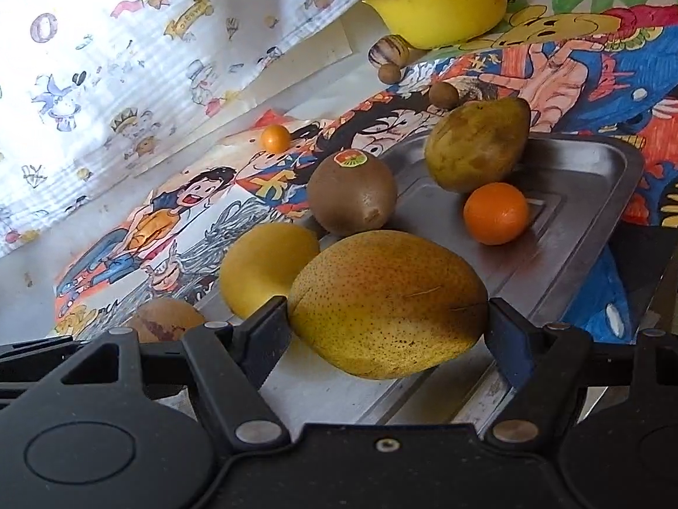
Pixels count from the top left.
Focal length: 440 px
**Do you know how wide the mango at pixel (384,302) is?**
5.5 cm

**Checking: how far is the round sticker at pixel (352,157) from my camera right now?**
28.1 cm

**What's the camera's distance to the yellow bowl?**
51.6 cm

